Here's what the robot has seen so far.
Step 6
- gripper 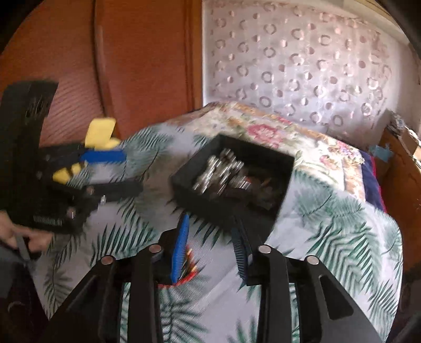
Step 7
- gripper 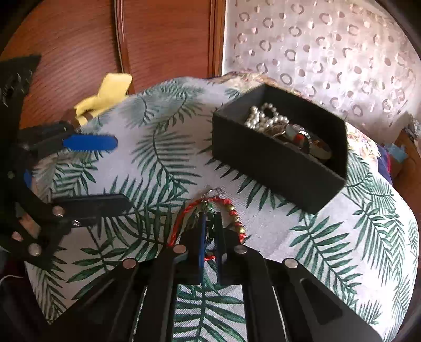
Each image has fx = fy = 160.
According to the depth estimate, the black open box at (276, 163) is 125mm from the camera.
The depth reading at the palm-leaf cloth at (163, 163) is 174mm.
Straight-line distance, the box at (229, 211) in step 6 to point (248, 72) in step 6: 2032mm.
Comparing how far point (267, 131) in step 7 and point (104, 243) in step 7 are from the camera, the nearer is point (104, 243) in step 7.
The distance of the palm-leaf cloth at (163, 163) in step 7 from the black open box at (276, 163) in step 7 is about 116mm.
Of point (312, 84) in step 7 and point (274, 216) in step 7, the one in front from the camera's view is point (274, 216) in step 7.
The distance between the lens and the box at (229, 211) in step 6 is 157mm.
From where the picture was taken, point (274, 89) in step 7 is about 190mm away.
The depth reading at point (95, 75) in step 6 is 547mm.
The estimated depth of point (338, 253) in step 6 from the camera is 149mm.
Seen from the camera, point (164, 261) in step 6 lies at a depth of 65mm.
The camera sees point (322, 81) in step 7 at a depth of 1220mm.
